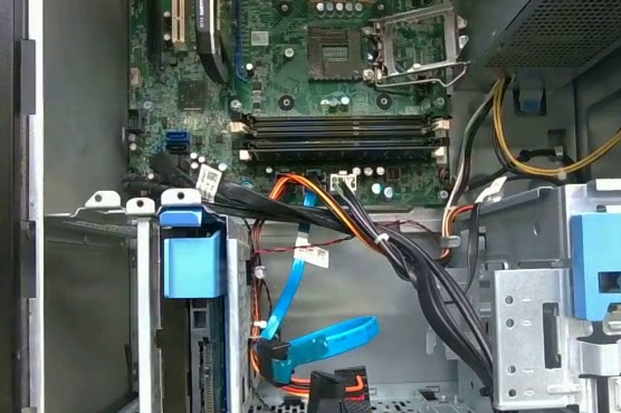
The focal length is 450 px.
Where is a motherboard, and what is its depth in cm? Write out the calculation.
Location: (254, 85)
Endpoints: (130, 92), (446, 92)
Apparent span = 446 - 130 = 316 px
Real span ≈ 24.1 cm
Distance = focal length · real span / apparent span = 450 · 24.1 / 316 = 34.3 cm
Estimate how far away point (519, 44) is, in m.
0.279
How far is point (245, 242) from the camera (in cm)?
24.6
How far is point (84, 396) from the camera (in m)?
0.253
